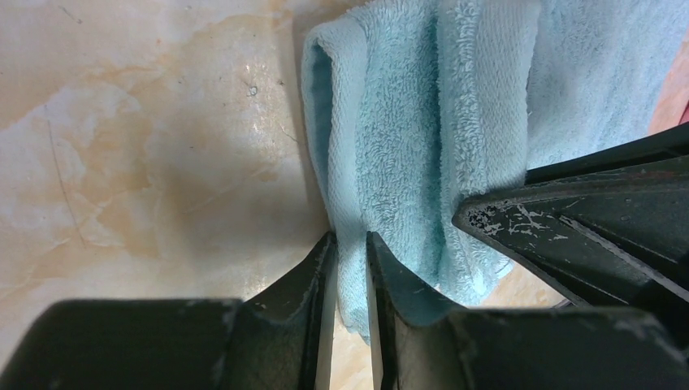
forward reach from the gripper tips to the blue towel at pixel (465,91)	1.0 in.
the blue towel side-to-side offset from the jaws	1.6 in to the right.
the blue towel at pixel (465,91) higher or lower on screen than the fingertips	Higher.
